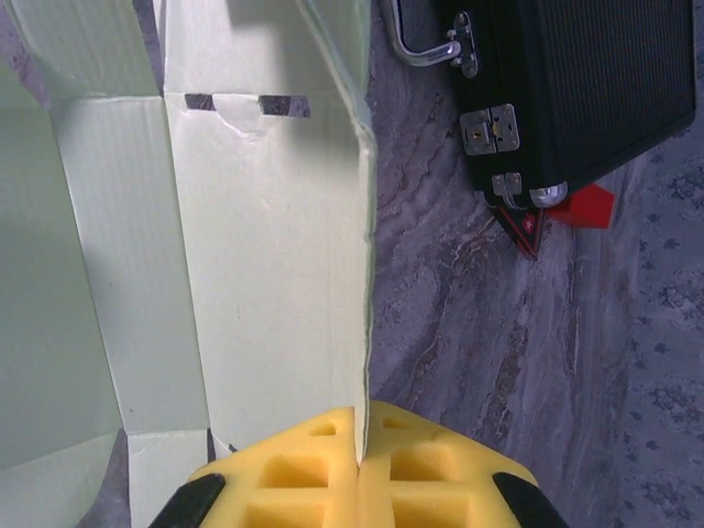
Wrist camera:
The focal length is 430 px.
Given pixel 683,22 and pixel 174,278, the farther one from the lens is pixel 683,22.
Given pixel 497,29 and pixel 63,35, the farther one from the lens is pixel 497,29.
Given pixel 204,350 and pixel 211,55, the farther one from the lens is pixel 204,350.
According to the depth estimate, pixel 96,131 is 5.9 in from the camera.
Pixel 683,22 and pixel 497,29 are 7.2 in apart.
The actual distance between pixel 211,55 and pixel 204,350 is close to 4.3 in.
